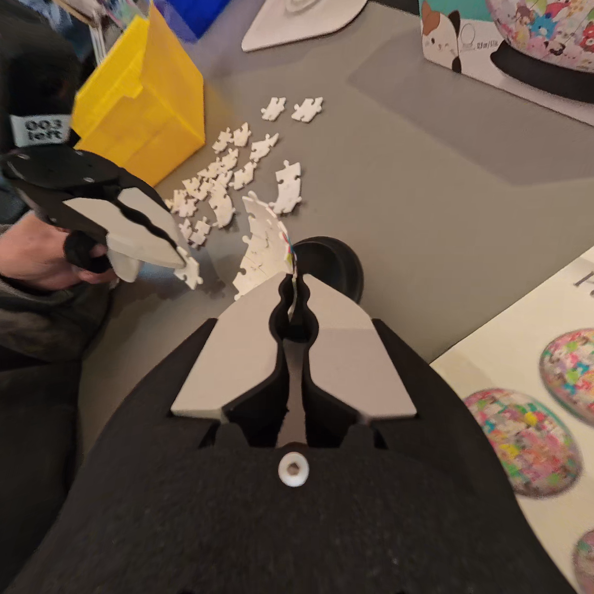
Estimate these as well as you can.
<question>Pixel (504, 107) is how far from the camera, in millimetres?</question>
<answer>approximately 171 millimetres</answer>
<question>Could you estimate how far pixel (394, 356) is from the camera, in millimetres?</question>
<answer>approximately 79 millimetres</answer>
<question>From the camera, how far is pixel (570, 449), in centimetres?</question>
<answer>approximately 11.1 centimetres</answer>
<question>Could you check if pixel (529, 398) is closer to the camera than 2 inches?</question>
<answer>no</answer>
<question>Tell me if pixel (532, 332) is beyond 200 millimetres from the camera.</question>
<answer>no</answer>
